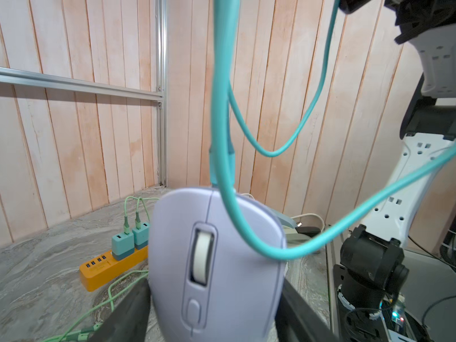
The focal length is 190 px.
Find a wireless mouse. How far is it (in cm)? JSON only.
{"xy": [215, 284], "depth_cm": 7.0}
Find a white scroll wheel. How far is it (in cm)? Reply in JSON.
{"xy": [204, 241], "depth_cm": 7.0}
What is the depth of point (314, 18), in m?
0.56
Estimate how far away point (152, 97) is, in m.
0.77
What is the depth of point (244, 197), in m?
0.07
